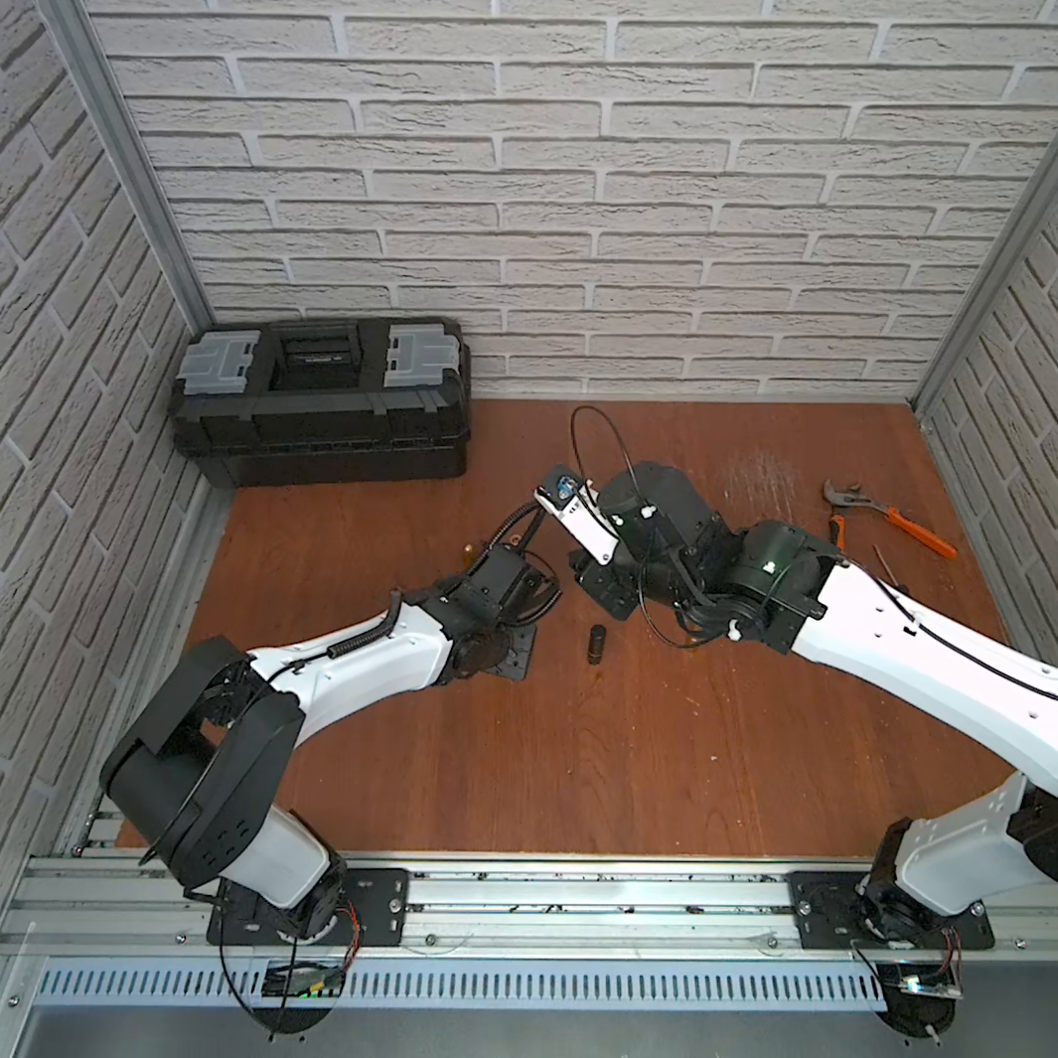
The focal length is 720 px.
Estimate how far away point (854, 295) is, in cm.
111.8
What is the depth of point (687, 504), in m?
0.529
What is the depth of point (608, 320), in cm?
115.7
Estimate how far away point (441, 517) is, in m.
1.073
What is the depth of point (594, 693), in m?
0.909
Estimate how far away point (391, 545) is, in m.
1.055
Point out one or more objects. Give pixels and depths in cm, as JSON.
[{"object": "black plastic toolbox", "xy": [242, 401], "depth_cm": 97.9}, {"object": "orange handled pliers", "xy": [836, 501], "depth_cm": 108.9}]
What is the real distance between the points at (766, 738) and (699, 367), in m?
0.610
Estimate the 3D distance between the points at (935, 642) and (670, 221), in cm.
73.3
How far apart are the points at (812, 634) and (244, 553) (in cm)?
83.1
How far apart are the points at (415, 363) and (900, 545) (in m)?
0.750
